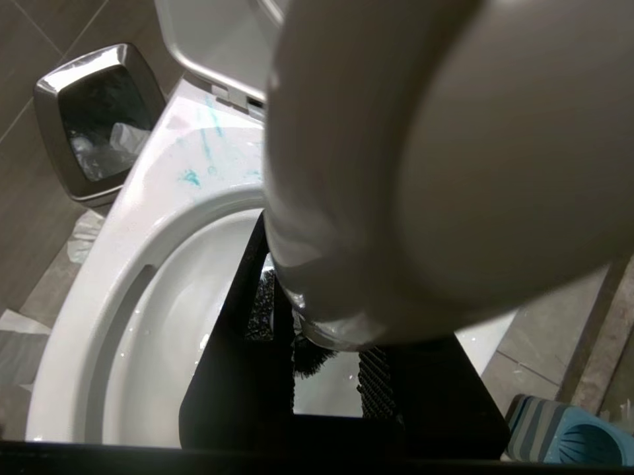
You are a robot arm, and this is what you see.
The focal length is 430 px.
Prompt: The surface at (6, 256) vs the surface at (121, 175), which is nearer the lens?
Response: The surface at (121, 175).

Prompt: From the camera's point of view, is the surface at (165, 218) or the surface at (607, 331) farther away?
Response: The surface at (607, 331).

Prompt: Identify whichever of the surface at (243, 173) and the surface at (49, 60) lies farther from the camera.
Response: The surface at (49, 60).

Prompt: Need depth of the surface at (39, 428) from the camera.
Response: 37.4 centimeters.

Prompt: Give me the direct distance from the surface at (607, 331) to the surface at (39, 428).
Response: 83.6 centimeters.

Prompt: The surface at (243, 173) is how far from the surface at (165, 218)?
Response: 9.2 centimeters.

